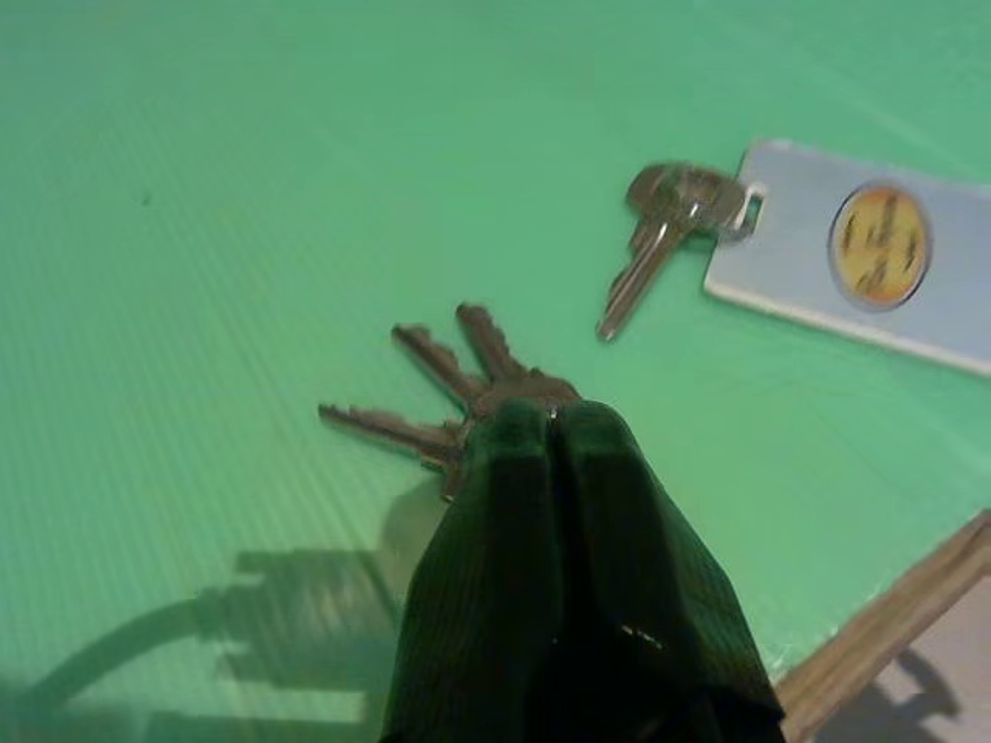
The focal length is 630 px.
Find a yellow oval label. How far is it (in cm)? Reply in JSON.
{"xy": [875, 249], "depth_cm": 14.9}
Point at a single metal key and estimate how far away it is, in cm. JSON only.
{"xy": [660, 232], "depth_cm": 15.4}
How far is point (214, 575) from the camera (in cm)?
12.4
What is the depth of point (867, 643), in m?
0.113
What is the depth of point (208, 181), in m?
0.180
